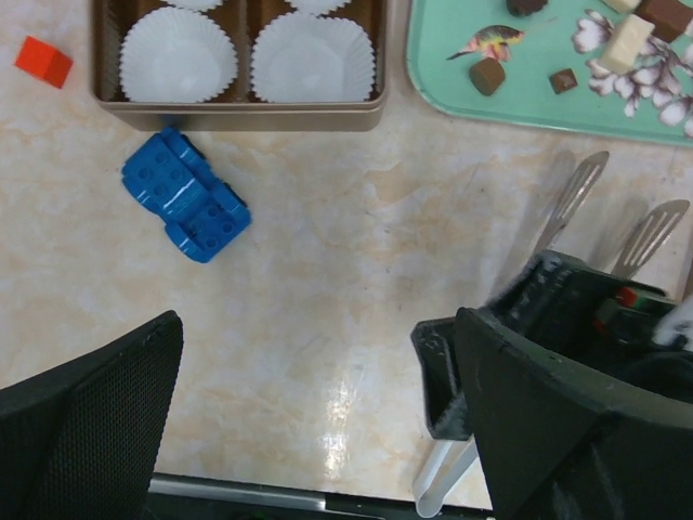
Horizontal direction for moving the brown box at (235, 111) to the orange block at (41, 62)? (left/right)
left

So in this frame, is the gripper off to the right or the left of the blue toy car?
right

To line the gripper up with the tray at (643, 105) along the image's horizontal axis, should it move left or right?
right

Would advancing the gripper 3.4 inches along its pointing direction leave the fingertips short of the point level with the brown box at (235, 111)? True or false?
True.

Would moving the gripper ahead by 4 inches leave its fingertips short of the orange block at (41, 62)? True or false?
True.

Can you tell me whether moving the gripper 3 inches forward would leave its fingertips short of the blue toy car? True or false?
True.

